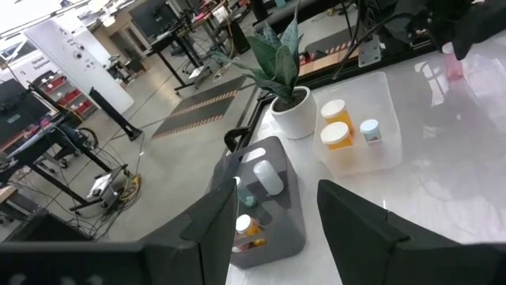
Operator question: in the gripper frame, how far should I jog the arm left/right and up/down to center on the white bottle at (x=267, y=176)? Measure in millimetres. 10 to the right, 148 down
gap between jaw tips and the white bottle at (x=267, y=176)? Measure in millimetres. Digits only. 337
